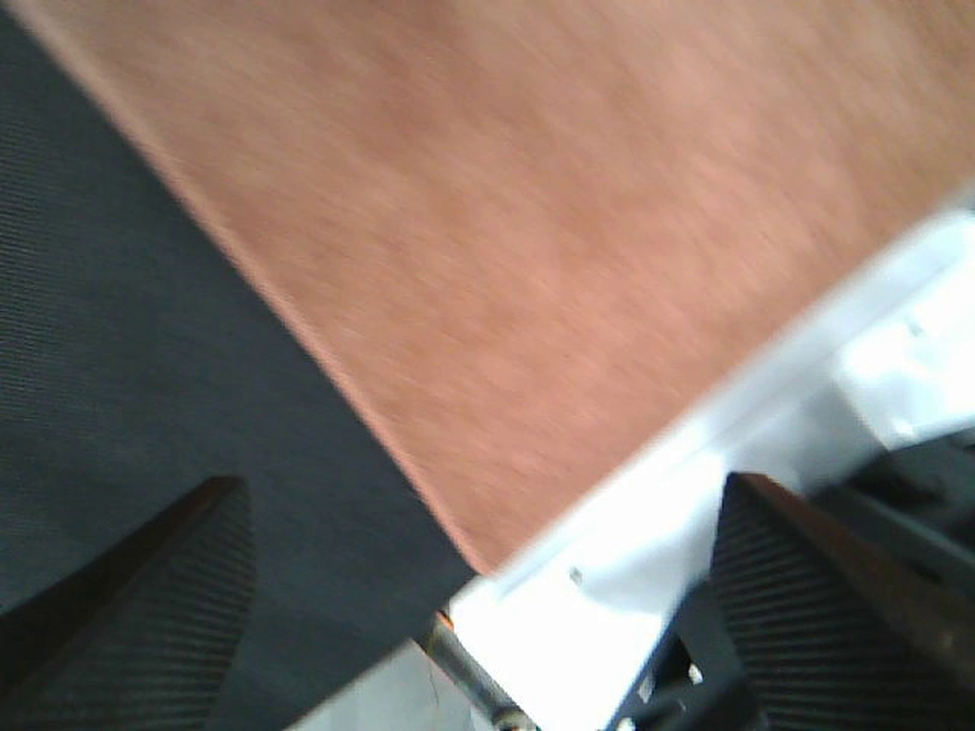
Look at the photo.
the reddish-brown towel at 503,136 distance from lens	0.24m
alignment offset from the gripper axis to the reddish-brown towel at 503,136	Right 0.01m / up 0.05m
